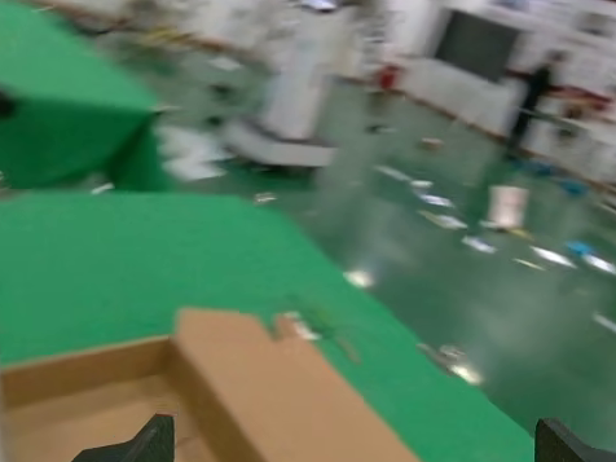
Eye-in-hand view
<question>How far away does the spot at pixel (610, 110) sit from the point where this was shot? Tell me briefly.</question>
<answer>The spot at pixel (610, 110) appears at a camera distance of 581.1 centimeters.</answer>
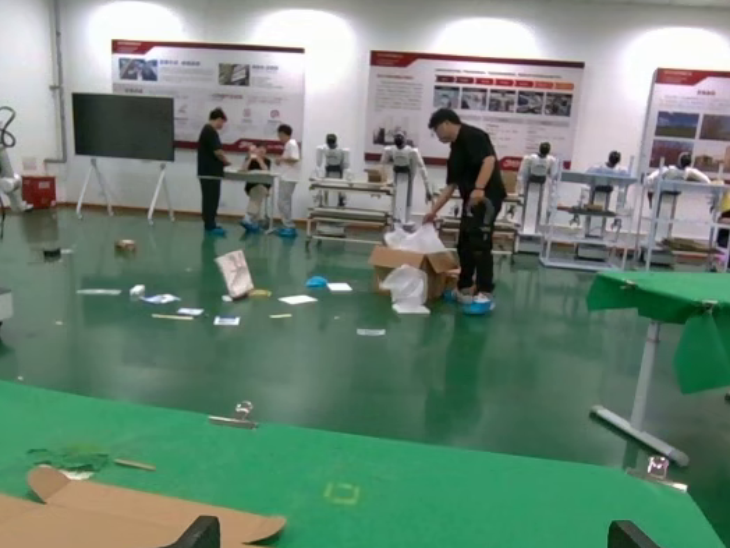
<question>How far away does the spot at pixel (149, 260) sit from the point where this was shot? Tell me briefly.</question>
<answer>The spot at pixel (149, 260) appears at a camera distance of 510.4 centimeters.</answer>
